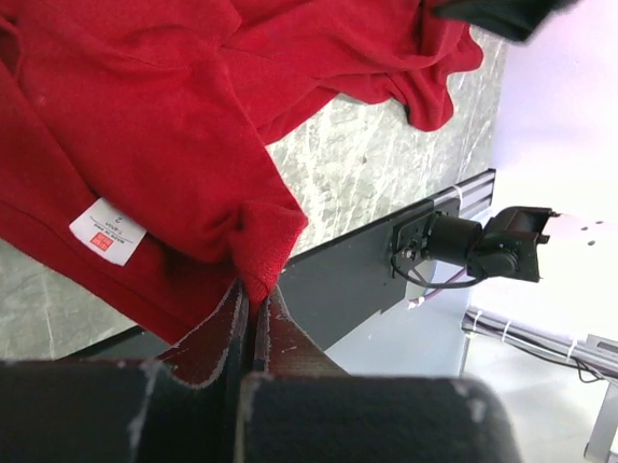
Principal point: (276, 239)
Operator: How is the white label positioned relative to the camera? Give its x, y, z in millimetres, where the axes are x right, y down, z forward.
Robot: (-80, -5, 193)
